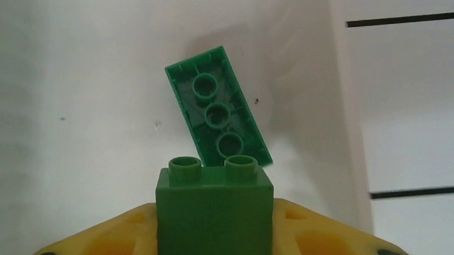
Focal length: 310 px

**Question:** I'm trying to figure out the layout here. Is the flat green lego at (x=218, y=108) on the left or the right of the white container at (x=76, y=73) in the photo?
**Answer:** Right

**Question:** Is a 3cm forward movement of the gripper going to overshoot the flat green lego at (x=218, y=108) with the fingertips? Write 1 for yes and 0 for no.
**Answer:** 0

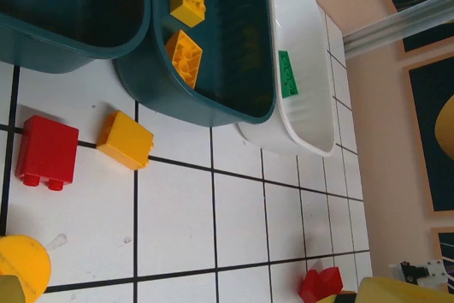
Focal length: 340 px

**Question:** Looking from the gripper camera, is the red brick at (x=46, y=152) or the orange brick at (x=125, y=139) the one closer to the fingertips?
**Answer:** The red brick

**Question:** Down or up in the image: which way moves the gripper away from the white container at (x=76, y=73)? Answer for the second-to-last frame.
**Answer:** Down

